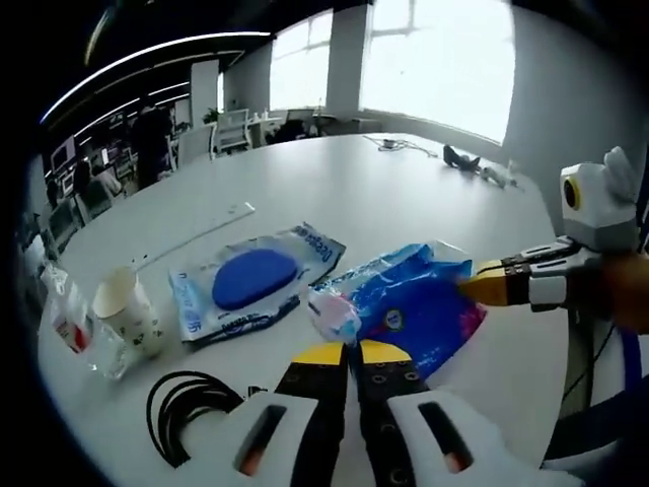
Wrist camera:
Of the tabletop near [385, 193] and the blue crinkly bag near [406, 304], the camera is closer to the blue crinkly bag.
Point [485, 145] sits 1.531 metres from the camera.
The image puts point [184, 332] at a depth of 0.158 metres.
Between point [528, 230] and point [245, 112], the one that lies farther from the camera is point [245, 112].
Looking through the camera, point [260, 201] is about 0.419 metres away.
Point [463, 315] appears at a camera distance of 0.151 metres.
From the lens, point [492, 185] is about 0.677 metres away.
